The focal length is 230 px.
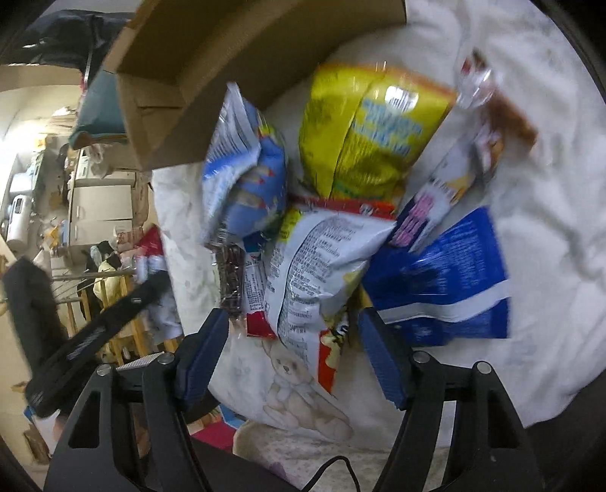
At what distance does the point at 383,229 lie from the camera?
10.9cm

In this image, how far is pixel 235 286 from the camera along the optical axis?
0.681ft

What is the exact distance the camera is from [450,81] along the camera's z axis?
0.314ft

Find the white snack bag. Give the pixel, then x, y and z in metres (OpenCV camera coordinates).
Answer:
[314, 265], at (0.011, 0.007, 0.120)

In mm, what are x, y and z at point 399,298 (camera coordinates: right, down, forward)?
(54, 24, 110)

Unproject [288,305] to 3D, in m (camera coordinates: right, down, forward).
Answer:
(-0.003, 0.030, 0.126)

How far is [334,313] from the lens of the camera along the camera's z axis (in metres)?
0.121

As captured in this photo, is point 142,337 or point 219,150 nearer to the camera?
point 219,150

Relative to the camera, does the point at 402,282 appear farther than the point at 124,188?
No

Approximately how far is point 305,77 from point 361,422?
0.985 feet

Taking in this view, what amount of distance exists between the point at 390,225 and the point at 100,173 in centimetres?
108.3

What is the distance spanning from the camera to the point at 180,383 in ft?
0.205

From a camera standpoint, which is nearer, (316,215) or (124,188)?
(316,215)

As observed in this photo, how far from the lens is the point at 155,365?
65mm

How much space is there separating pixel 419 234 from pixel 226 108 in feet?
0.426

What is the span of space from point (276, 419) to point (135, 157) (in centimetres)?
32.8

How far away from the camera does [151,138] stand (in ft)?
0.680

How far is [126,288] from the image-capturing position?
52.12 inches
